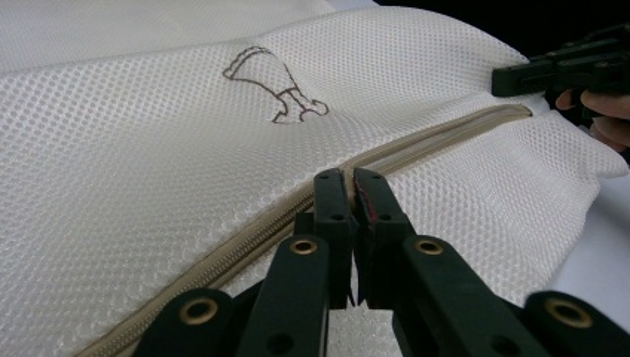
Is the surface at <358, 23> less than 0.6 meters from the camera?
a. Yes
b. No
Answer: a
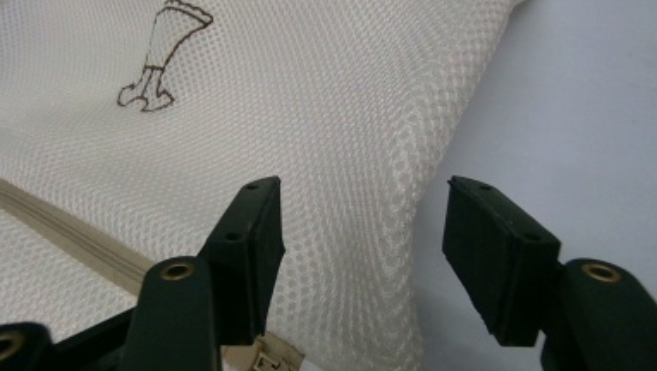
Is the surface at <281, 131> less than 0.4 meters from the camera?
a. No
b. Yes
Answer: b
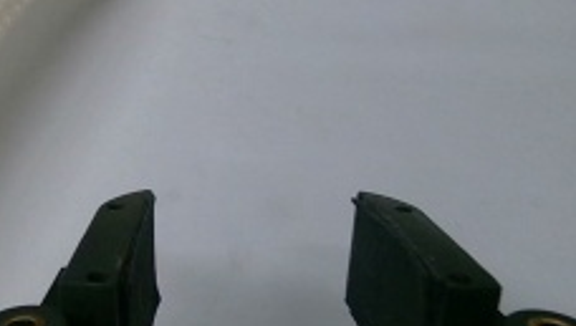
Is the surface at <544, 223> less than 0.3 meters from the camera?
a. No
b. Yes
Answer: b
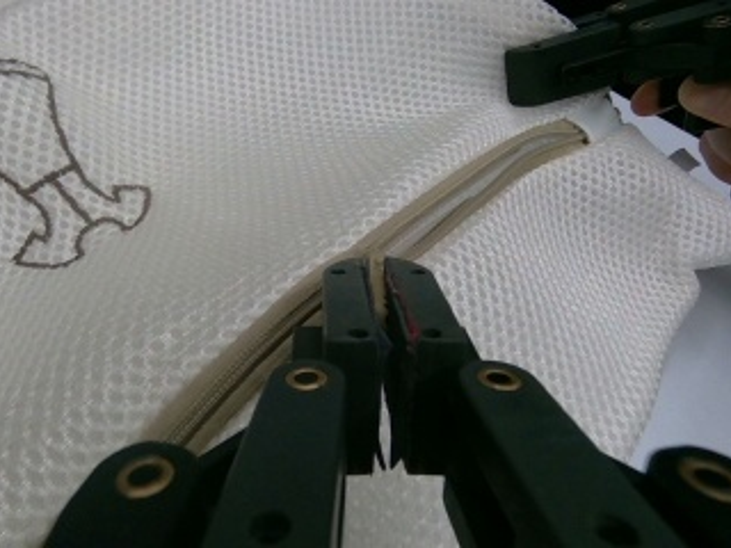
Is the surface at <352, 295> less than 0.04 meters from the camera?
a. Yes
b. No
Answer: b
